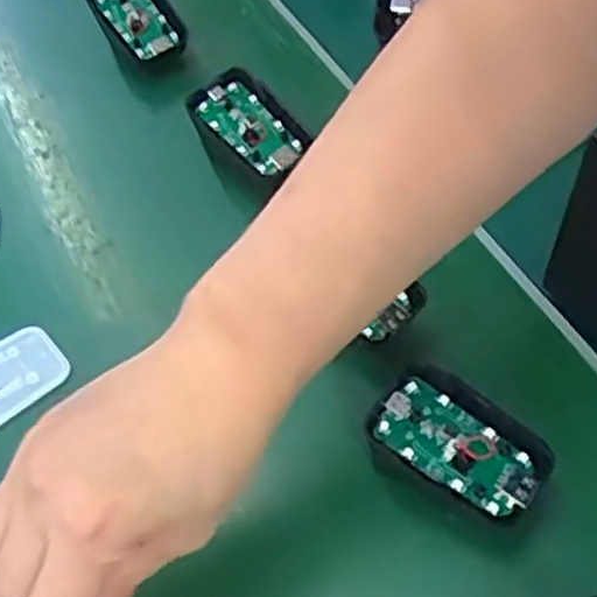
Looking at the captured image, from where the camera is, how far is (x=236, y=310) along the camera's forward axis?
268mm

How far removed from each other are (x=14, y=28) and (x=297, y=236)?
0.405 metres

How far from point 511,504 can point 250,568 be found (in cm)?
13.0

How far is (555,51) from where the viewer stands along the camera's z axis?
271 millimetres

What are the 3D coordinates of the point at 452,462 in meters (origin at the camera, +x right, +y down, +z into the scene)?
(0.060, 0.064, 0.324)

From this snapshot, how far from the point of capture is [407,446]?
0.326m

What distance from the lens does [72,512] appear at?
0.241m

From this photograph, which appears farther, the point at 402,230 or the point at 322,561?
the point at 322,561

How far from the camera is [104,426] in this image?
0.260 metres

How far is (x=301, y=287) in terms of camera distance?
10.49 inches

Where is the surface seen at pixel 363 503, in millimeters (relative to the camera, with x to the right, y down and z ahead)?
(30, 96, 388)

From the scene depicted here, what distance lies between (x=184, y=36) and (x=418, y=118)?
0.293 m

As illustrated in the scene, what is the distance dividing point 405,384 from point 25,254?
9.01 inches

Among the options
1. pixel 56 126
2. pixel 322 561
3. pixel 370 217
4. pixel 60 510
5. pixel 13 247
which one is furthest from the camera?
pixel 56 126

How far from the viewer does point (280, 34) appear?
54.7cm

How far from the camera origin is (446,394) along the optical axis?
1.108ft

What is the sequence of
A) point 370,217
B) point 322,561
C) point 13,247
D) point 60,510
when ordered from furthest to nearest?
point 13,247, point 322,561, point 370,217, point 60,510

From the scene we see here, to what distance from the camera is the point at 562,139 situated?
28.6 cm

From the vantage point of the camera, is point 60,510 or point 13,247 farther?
point 13,247

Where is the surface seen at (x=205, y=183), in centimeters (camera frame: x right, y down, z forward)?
(-5.2, -6.4, 46.8)

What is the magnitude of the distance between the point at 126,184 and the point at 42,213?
5.2cm

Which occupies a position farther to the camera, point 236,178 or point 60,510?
point 236,178

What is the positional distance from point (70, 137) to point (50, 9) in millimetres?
139
